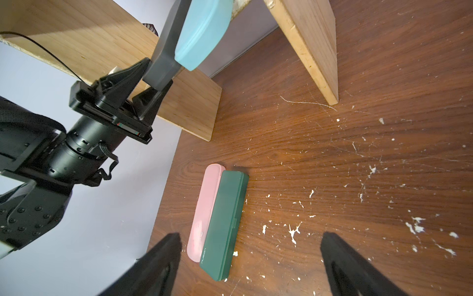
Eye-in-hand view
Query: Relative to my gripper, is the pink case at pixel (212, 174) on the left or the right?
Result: Left.
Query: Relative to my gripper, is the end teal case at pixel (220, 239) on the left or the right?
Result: Left.
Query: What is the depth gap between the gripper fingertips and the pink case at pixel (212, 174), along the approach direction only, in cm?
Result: ~31.0 centimetres.
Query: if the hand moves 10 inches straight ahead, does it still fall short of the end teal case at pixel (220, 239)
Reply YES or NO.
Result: NO.
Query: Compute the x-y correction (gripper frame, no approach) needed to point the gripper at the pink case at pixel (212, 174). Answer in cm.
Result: 9.3 centimetres left, 16.8 centimetres down.
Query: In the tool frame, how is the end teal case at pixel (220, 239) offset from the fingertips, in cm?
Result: 5.4 centimetres left, 21.5 centimetres down, 16.2 centimetres forward.
